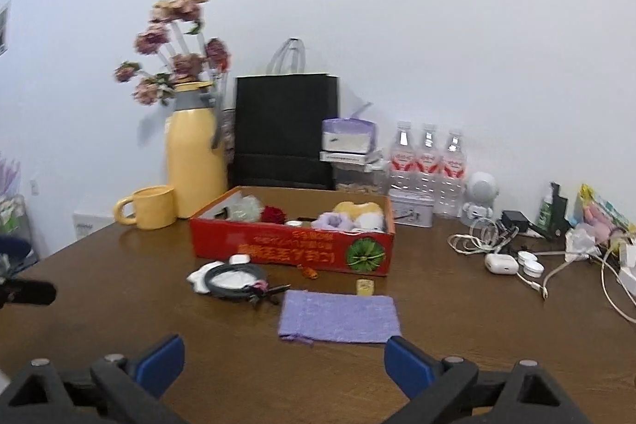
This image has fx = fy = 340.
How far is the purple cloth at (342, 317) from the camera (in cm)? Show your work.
Actual span ≈ 14.3 cm
Edges: (280, 314), (397, 320)
Apparent span = sqrt((397 - 280)^2 + (320 - 314)^2) = 117 px
Distance = focal length * actual span / apparent span = 340 * 14.3 / 117 = 41.6 cm
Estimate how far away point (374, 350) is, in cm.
35.9
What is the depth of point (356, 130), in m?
0.664
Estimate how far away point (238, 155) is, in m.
0.842
